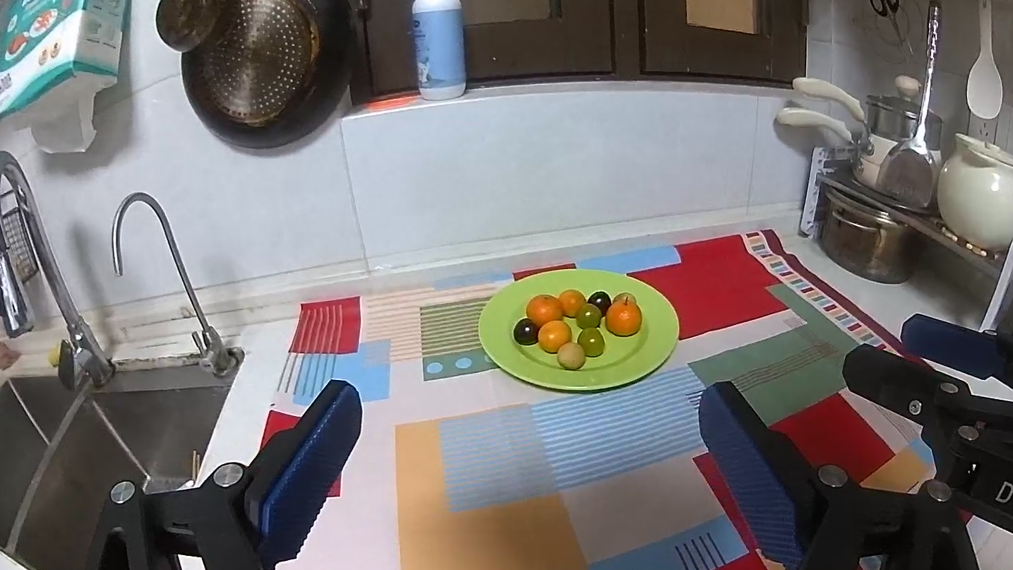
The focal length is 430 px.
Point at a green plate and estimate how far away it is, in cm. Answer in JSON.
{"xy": [649, 361], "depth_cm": 40.6}
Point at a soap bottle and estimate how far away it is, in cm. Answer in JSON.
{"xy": [438, 32], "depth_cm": 44.0}
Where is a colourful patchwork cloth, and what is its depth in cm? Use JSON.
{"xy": [493, 513], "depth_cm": 28.6}
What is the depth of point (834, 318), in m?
0.461
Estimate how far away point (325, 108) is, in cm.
42.8
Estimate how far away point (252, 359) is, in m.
0.454
